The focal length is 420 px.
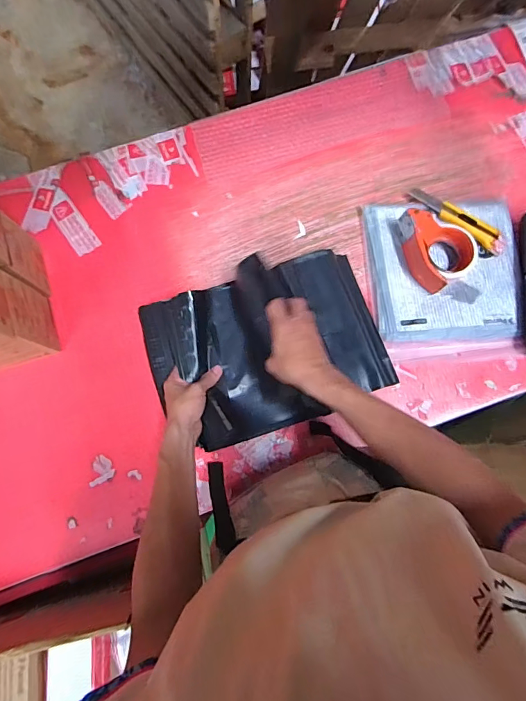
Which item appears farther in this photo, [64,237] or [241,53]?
[241,53]

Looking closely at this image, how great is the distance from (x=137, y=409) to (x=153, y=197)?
15.85 inches

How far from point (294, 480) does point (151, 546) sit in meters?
0.184

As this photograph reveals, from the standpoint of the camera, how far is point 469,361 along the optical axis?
736 millimetres

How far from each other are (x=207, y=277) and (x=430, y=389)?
44.2 cm

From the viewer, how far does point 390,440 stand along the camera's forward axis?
0.457m

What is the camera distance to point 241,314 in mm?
686

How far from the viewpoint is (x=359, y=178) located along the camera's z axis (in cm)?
80.7

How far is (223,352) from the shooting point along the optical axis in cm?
70.3

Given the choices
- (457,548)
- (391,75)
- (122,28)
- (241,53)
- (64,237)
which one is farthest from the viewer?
(122,28)

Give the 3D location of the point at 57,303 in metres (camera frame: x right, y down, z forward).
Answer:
(-0.366, -0.084, 0.747)

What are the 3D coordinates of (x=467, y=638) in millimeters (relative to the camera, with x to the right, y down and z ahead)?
(112, 159, 231)

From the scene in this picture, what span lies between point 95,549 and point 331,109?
2.988 ft

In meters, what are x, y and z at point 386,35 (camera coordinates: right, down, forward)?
(0.364, -0.931, 1.239)

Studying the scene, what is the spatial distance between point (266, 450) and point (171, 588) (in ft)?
0.920

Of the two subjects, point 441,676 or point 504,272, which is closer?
point 441,676

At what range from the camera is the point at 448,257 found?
76.3cm

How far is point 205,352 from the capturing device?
0.693 meters

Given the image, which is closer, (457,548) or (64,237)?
(457,548)

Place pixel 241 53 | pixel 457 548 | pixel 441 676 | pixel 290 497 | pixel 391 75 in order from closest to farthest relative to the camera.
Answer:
pixel 441 676 → pixel 457 548 → pixel 290 497 → pixel 391 75 → pixel 241 53

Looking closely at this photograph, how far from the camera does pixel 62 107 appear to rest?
183.7 cm

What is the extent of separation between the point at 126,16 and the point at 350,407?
1907 millimetres

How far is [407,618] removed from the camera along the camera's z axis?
0.255 meters
